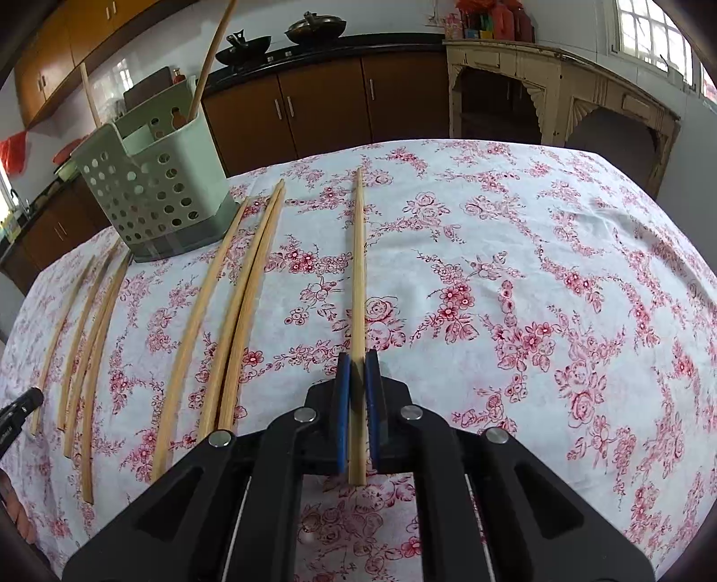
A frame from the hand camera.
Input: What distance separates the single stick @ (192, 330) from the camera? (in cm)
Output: 15.2 cm
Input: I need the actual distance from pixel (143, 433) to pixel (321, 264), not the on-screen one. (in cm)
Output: 15.9 cm
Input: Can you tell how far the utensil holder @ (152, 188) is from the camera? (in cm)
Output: 16.2 cm
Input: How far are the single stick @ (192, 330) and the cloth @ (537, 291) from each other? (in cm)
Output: 21.5 cm
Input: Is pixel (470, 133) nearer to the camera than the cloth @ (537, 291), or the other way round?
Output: the cloth @ (537, 291)
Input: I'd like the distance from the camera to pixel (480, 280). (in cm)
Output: 15.4 cm
